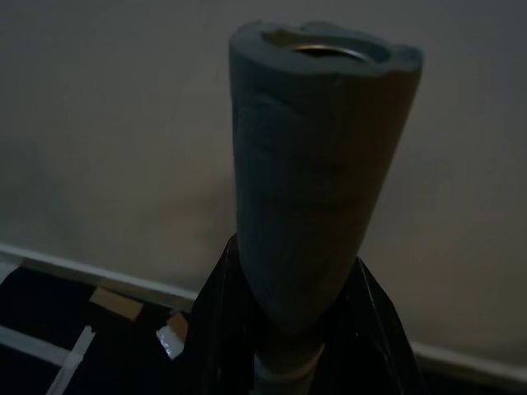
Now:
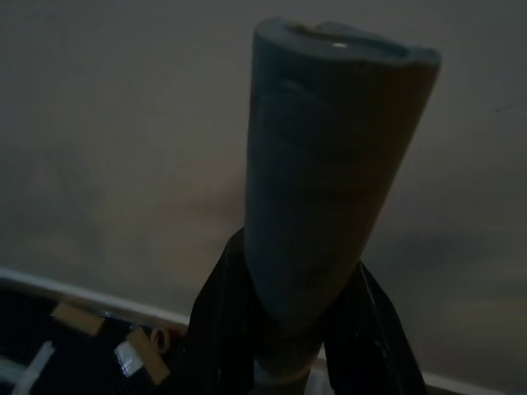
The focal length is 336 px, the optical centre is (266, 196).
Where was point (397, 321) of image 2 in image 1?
on the gripper
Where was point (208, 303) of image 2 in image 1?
on the gripper
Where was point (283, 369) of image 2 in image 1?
on the gripper
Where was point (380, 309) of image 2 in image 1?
on the gripper
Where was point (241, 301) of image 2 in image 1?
on the gripper
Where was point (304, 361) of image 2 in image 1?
on the gripper
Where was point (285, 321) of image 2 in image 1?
on the gripper
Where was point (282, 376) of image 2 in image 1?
on the gripper
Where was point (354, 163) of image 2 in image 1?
on the gripper
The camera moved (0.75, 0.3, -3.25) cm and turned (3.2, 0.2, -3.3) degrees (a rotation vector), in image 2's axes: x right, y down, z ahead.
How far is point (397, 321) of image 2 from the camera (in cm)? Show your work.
In image 1: it moves with the camera, so can't triangulate
Depth by eye ≈ 6.6 cm
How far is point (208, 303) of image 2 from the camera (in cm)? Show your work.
In image 1: it moves with the camera, so can't triangulate
Depth by eye ≈ 6.3 cm
